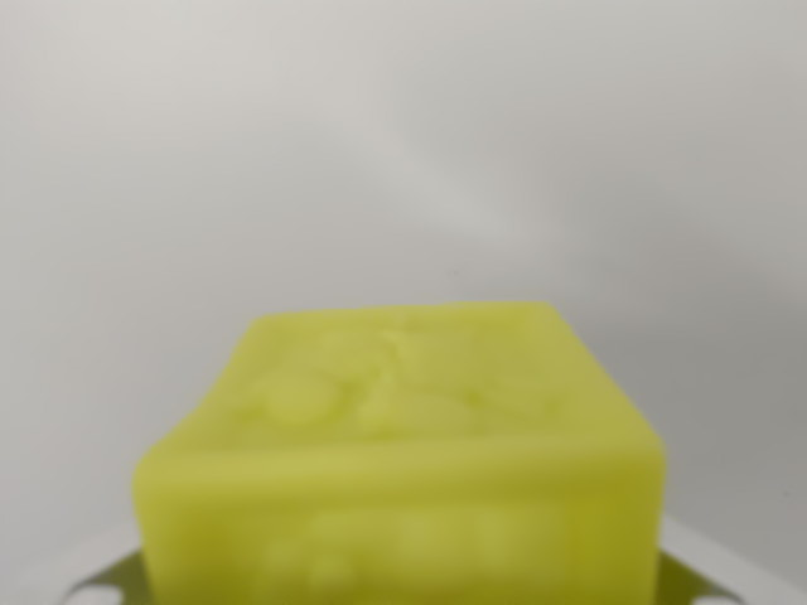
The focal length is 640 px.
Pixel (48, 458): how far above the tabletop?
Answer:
Approx. 0.0 inches
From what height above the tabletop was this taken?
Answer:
Approx. 7.9 inches
